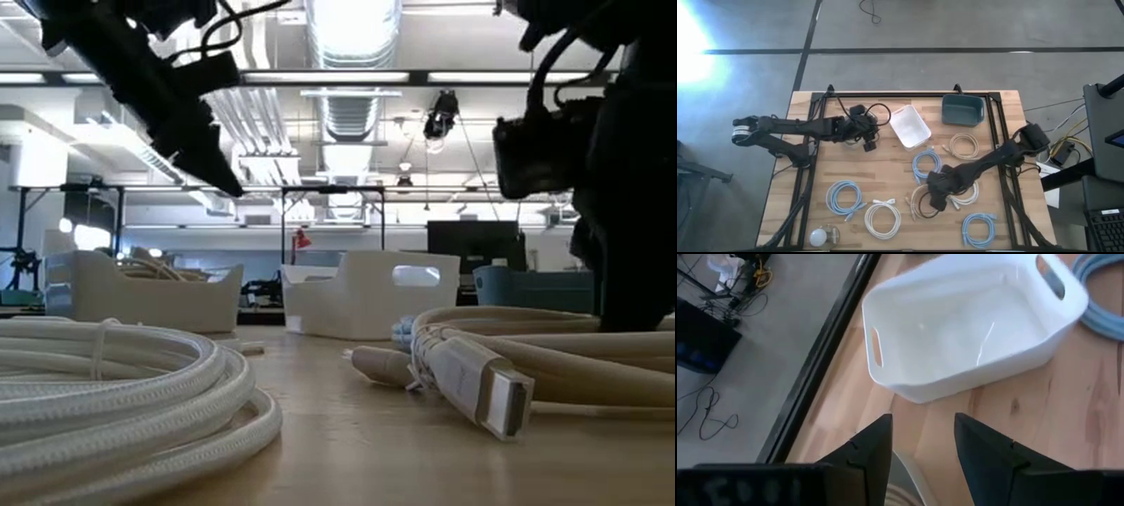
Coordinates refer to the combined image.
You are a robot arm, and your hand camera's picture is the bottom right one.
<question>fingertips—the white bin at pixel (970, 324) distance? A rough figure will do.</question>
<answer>22 centimetres.</answer>
